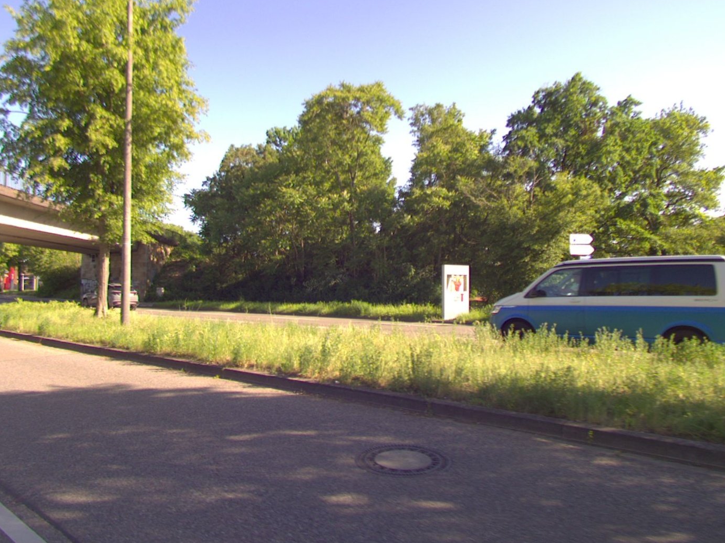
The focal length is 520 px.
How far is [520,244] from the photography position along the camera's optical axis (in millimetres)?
27327

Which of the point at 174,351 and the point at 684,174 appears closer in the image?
the point at 174,351

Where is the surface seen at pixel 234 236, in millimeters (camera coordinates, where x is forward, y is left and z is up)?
(39258, 9756, 2572)

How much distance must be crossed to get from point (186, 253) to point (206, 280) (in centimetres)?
1202

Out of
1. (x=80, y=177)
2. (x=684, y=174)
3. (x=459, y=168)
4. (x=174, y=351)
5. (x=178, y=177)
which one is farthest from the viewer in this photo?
(x=684, y=174)

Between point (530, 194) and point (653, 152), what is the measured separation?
1104cm

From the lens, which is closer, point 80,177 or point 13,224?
point 80,177

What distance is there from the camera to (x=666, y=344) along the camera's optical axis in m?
9.58

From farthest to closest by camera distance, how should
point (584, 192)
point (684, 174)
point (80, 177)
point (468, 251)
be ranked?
1. point (684, 174)
2. point (468, 251)
3. point (584, 192)
4. point (80, 177)

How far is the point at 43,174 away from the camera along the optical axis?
14123 millimetres

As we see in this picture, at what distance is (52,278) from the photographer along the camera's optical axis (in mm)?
57077

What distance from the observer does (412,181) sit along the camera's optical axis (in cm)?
4085

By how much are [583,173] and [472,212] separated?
7.08 meters

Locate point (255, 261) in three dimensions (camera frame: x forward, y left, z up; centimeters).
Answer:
(4460, 922, 86)

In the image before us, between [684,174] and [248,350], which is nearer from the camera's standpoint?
[248,350]

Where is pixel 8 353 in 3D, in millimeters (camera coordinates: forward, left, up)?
(11480, 8016, -1812)

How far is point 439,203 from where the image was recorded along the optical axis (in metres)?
29.4

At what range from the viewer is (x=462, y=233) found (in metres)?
37.2

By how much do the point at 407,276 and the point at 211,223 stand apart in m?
16.6

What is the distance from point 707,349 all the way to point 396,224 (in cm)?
2415

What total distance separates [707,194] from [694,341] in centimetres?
3950

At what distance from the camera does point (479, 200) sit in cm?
3203

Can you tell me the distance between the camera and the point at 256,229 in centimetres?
3876
